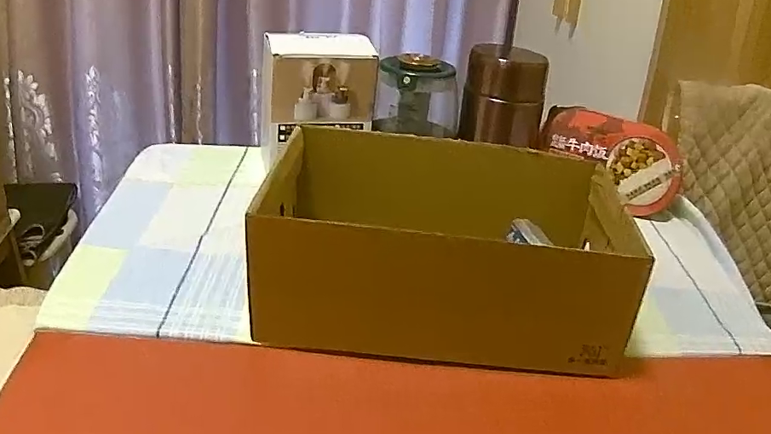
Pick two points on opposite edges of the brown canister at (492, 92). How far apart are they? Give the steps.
Real span ≈ 10.6 cm
Edge pixels: (464, 88), (544, 100)
Span in pixels = √((544 − 464)² + (100 − 88)²) = 81 px
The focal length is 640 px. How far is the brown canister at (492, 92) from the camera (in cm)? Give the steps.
Distance from the camera = focal length × real span / span in pixels = 640 × 10.6 / 81 = 83.8 cm
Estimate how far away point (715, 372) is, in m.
0.584
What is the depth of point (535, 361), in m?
0.555
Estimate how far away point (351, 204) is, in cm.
70.3
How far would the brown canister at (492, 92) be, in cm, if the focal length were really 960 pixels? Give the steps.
Distance from the camera = focal length × real span / span in pixels = 960 × 10.6 / 81 = 125.6 cm
